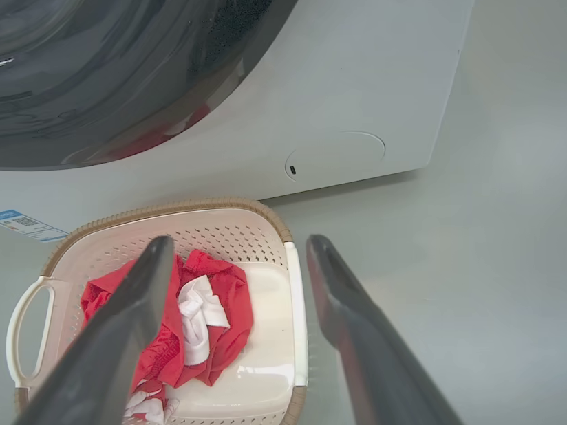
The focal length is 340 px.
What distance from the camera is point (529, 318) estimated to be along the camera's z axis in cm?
33.8

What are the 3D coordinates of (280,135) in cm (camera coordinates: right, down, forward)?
(-0.4, -7.6, 34.5)

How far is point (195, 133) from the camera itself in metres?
0.329

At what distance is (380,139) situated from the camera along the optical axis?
1.203ft

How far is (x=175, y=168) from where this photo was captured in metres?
0.373

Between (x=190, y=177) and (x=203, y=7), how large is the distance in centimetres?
22.1

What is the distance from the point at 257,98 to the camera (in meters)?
0.299

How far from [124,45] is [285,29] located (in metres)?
0.110

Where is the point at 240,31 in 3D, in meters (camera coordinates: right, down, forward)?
(-0.027, -0.110, 0.212)

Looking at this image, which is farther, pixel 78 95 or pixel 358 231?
pixel 358 231

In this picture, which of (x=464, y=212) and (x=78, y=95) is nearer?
(x=78, y=95)

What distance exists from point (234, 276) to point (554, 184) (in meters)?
0.366

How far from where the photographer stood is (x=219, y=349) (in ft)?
1.184

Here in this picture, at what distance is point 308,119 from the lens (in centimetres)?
32.9

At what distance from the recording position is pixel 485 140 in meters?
0.428

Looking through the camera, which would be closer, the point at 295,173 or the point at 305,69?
the point at 305,69

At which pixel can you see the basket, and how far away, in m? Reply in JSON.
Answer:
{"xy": [169, 208], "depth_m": 0.343}

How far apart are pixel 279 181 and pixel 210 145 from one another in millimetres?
104
